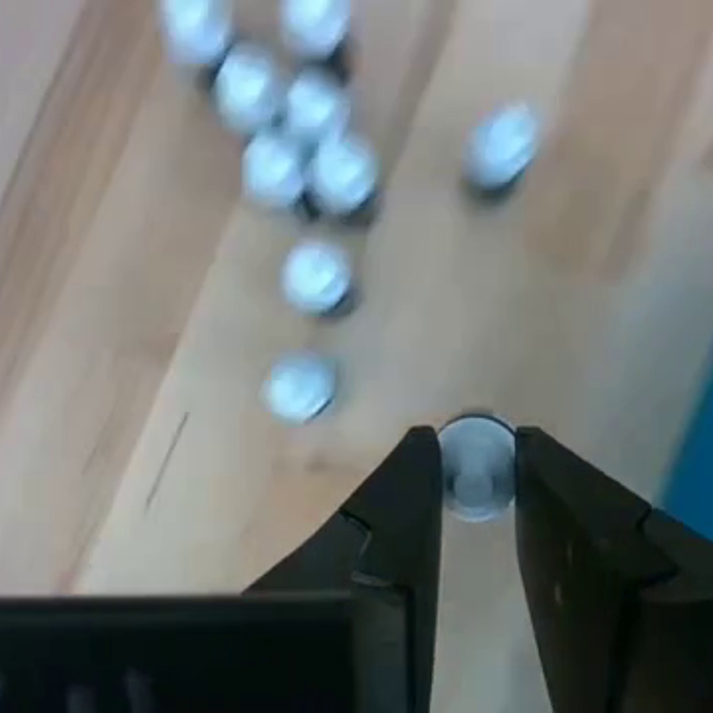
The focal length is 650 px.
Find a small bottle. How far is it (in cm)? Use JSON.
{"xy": [300, 387], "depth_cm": 17.3}
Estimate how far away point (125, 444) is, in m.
0.212
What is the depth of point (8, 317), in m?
0.216
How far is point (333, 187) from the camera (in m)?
0.184
